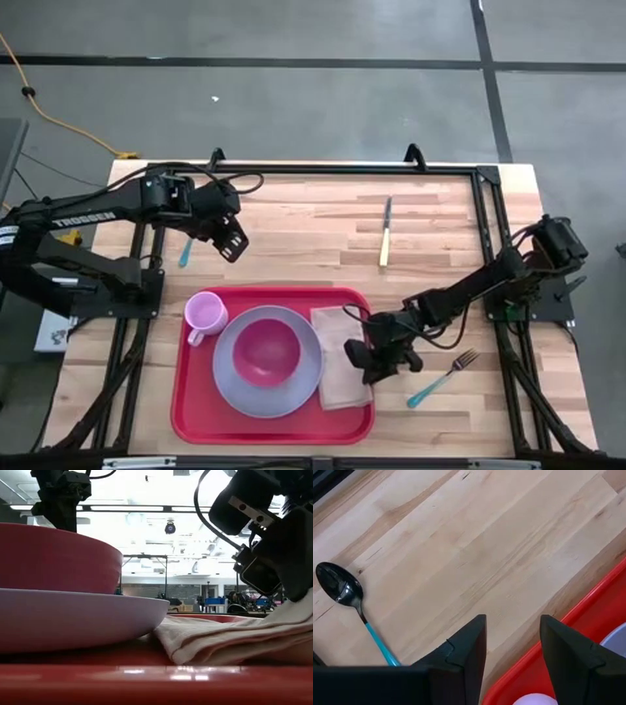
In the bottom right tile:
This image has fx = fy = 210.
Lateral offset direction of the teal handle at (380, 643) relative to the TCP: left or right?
left
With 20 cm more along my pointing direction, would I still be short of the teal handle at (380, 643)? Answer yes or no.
no
